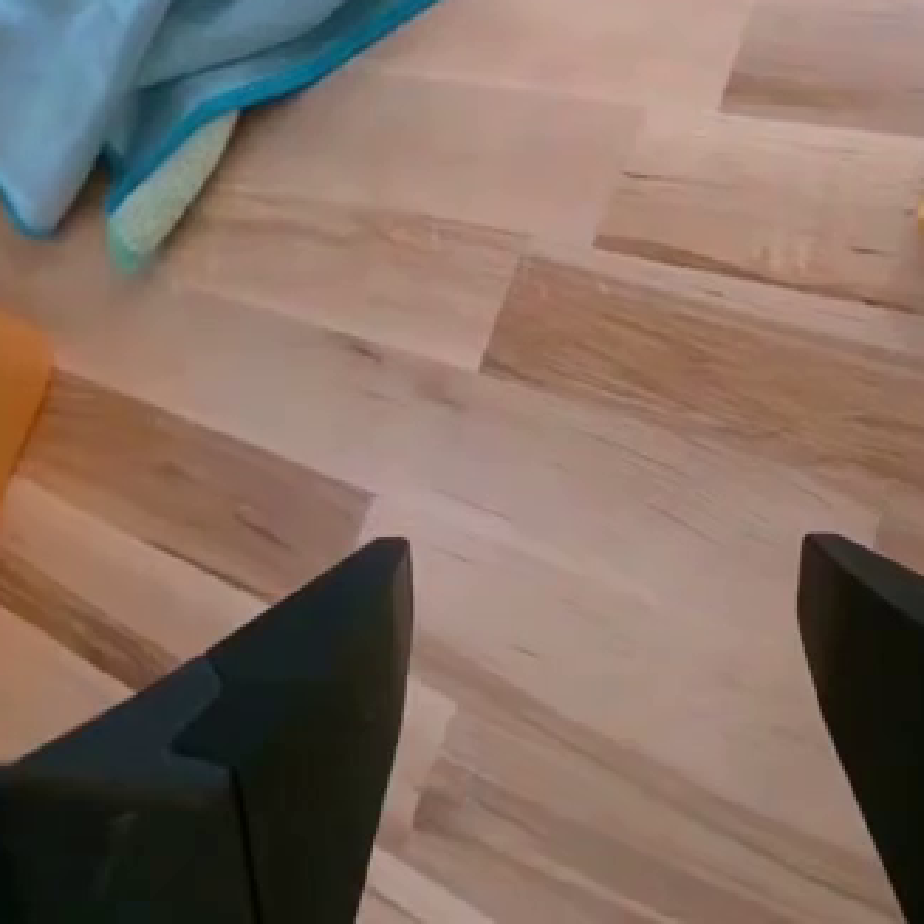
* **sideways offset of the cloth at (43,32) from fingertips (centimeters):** 19.6 left
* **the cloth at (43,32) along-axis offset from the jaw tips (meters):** 0.280
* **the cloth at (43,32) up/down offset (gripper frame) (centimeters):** 7.2 up
